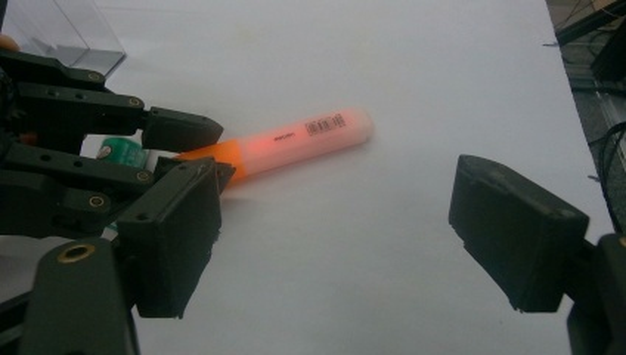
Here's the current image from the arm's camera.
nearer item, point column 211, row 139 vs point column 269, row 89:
Point column 211, row 139
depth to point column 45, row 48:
218 mm
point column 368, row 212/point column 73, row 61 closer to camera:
Point column 368, row 212
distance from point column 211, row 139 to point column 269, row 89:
72 mm
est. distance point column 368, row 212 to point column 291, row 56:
153 mm
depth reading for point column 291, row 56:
261 mm
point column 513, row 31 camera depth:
254 mm
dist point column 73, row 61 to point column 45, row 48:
27 mm
